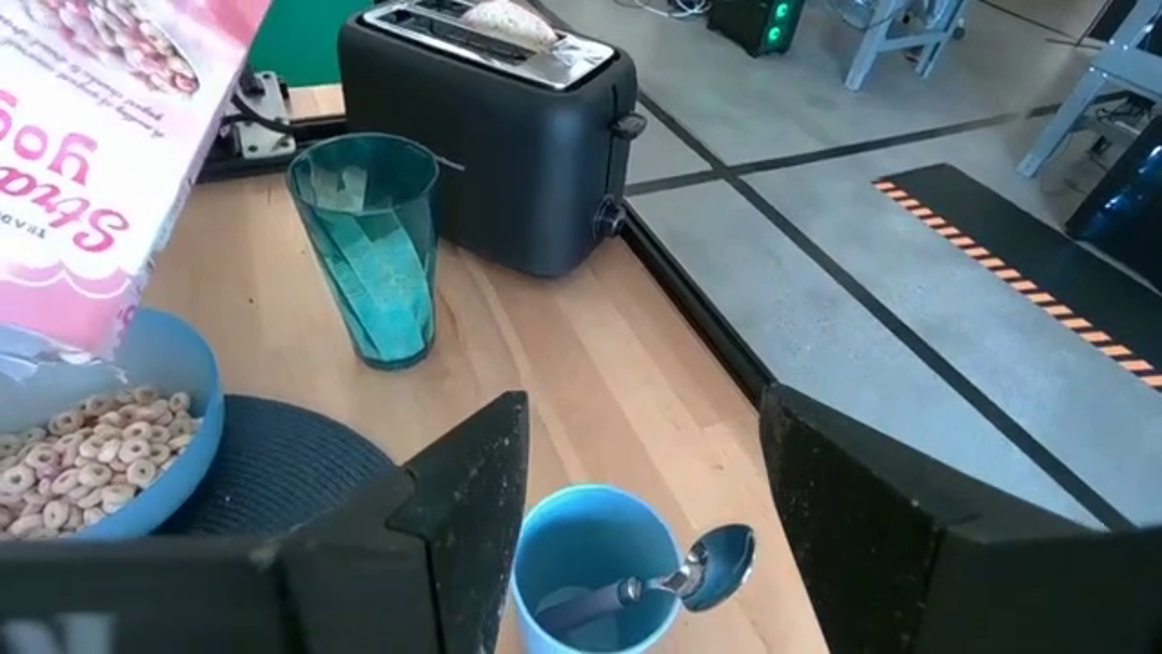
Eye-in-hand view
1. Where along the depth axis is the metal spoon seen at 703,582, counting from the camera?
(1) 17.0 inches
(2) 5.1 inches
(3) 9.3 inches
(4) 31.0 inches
3
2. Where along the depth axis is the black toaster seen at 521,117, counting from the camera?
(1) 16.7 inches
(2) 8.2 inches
1
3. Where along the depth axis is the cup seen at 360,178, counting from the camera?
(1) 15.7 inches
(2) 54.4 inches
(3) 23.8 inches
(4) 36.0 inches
1
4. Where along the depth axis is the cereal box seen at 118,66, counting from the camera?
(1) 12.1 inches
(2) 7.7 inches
1
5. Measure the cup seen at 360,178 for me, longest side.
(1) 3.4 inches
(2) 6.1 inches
2
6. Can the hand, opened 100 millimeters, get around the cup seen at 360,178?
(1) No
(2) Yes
2
